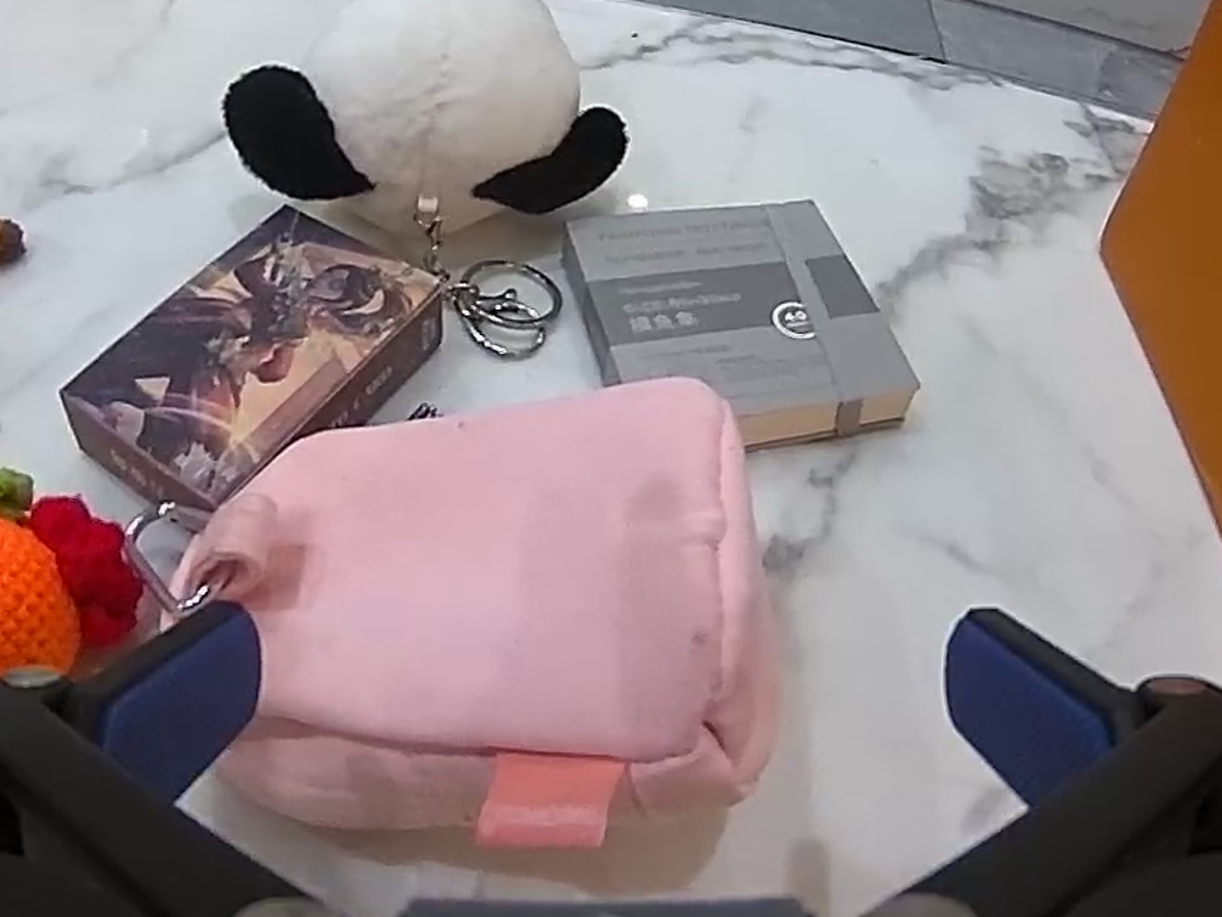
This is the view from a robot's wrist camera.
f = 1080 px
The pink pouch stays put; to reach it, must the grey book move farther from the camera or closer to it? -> closer
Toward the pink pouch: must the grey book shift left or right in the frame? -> left
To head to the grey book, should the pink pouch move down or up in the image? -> up
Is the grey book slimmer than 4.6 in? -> yes
